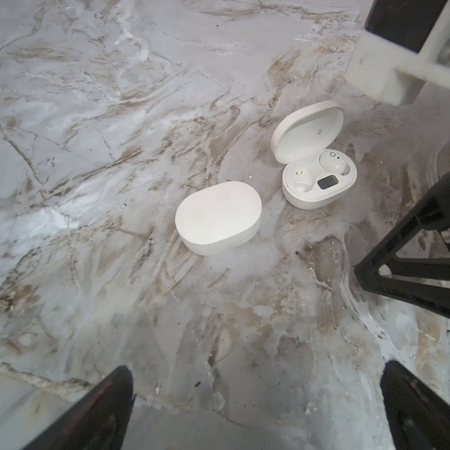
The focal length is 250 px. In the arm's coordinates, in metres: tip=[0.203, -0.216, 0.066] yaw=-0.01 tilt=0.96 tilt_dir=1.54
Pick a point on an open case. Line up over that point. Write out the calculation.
Open case: pixel (319, 195)
Where the gripper would land: (249, 383)
Error right in the picture ≈ 0.050 m
Error up in the picture ≈ 0.113 m
Picture right, in the arm's axes = (cos(yaw), sin(yaw)) = (cos(-0.01), sin(-0.01)) = (1.000, -0.010)
Picture up, in the arm's axes = (-sin(yaw), cos(yaw)) = (0.010, 1.000)
Move = error right · picture right + error up · picture up = 0.050 · (1.000, -0.010) + 0.113 · (0.010, 1.000) = (0.051, 0.113) m
New position = tip + move = (0.203, -0.216) + (0.051, 0.113) = (0.254, -0.103) m
Distance to move = √(0.051² + 0.113²) = 0.124 m
Lined up to begin with (within 0.02 m)? 0.124 ≥ 0.02, so no
